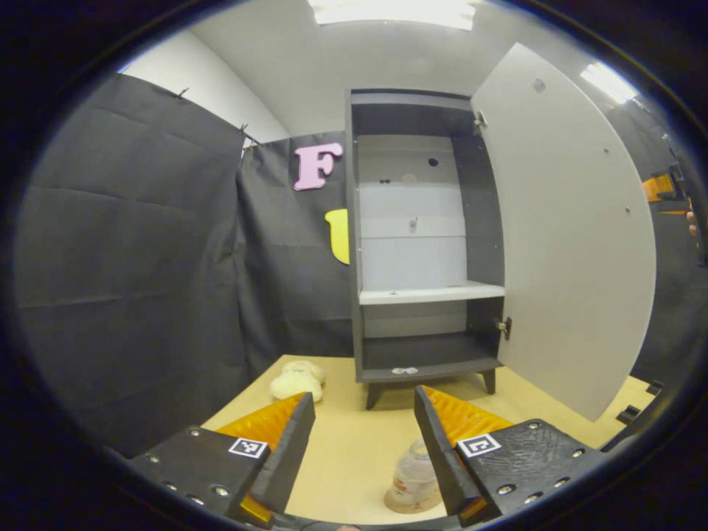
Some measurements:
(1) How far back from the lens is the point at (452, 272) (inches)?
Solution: 29.7in
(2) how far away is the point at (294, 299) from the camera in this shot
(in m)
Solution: 1.105m
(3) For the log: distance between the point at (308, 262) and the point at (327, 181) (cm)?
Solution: 53.4cm
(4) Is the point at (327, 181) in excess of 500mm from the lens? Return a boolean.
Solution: true
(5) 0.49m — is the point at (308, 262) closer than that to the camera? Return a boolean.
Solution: false
